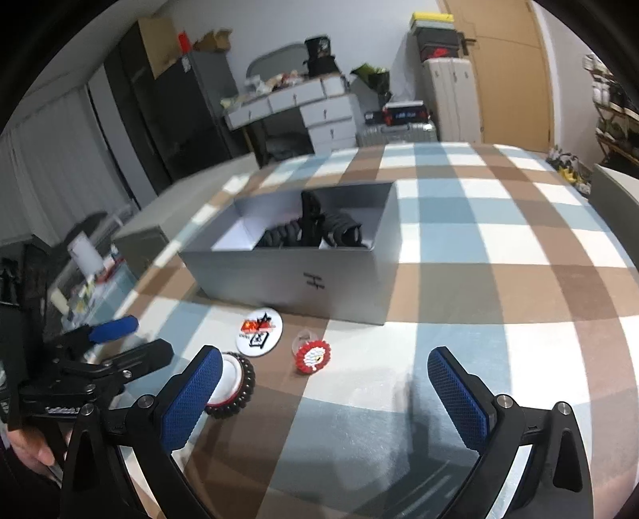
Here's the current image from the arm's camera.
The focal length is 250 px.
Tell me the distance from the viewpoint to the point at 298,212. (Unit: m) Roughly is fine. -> 0.24 m
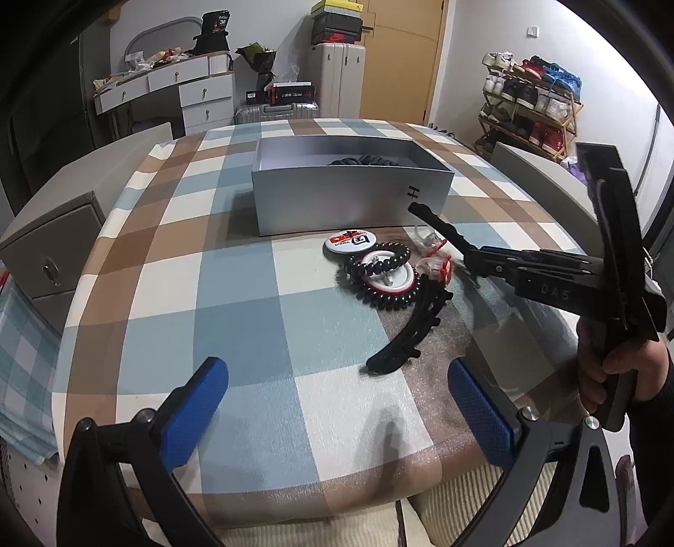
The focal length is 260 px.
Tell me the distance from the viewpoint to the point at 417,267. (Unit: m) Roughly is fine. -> 0.21 m
